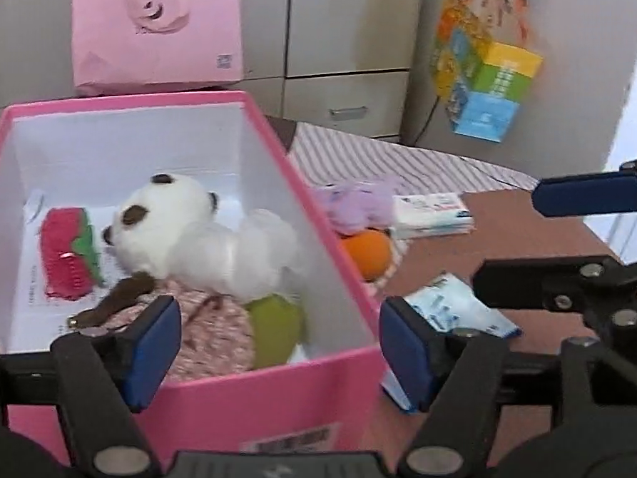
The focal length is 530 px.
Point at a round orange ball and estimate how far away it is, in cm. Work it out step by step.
Position in the image: (369, 249)
Edges: (360, 232), (383, 273)
Size in the image = √((383 - 360)² + (273 - 232)²) = 47 px
True size ≈ 3.8 cm
Depth = focal length · true size / size in the image = 530 · 3.8 / 47 = 42.9 cm
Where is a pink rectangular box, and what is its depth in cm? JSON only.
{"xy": [68, 153], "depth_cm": 42.7}
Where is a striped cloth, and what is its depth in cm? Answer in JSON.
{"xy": [326, 156], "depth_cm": 61.2}
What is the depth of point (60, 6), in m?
0.957
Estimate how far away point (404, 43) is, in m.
1.277
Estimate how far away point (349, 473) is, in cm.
5.9
